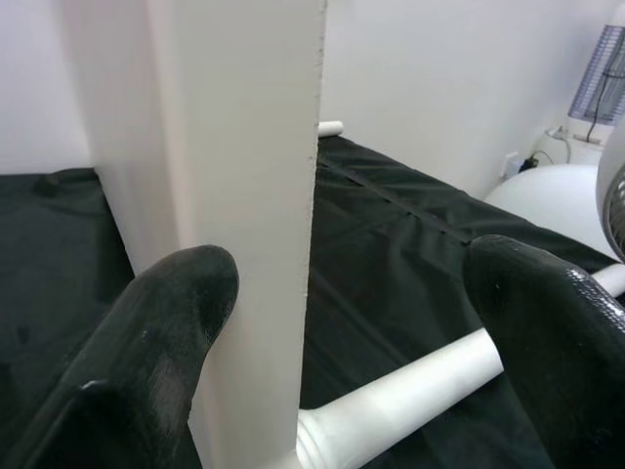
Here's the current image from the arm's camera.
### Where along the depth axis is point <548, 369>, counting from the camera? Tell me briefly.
Close to 0.069 m.

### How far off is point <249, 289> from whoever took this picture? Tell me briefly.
About 0.110 m from the camera.

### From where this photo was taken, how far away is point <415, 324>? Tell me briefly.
Roughly 0.320 m from the viewpoint.

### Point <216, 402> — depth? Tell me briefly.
Roughly 0.124 m.

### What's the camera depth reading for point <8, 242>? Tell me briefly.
Close to 0.385 m.

